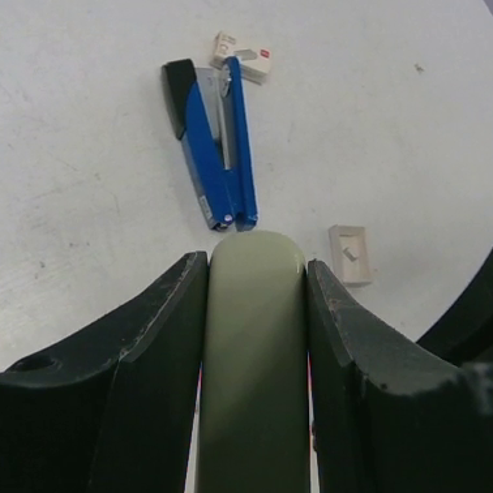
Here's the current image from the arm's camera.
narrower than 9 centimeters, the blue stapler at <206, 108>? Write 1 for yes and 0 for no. 1
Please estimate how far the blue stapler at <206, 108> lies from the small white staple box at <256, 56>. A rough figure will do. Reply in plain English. Just about 8 centimeters.
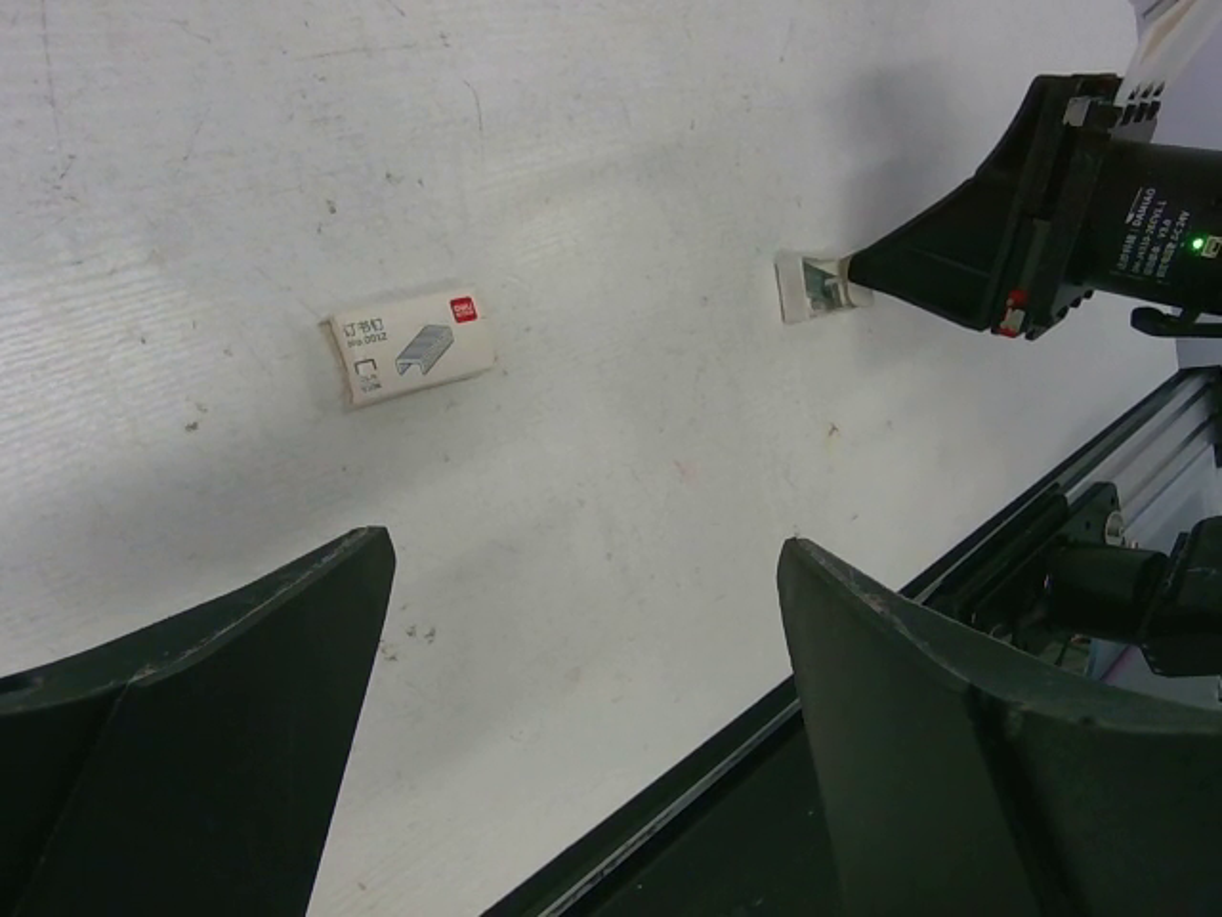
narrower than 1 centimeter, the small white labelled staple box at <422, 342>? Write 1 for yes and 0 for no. 0
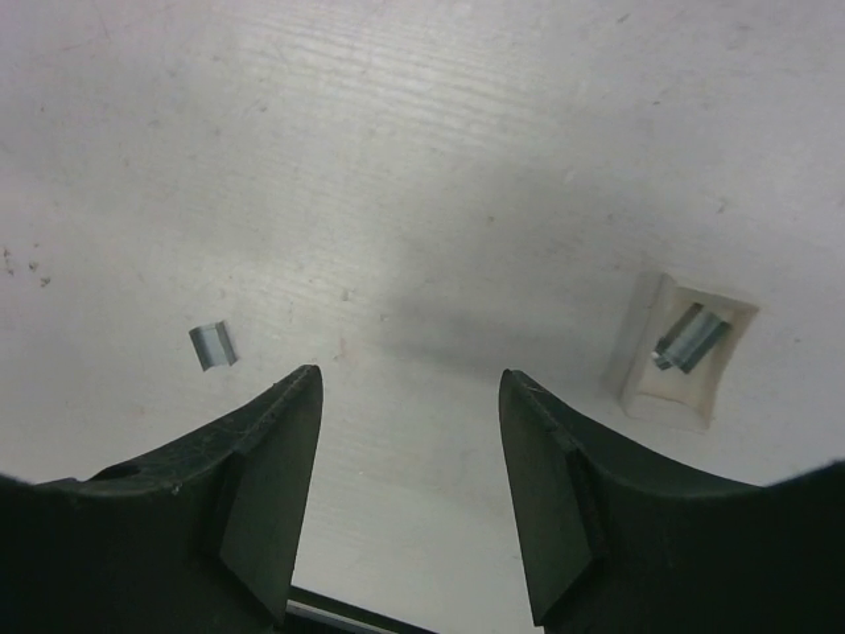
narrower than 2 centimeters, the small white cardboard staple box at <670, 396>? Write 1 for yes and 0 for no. 0
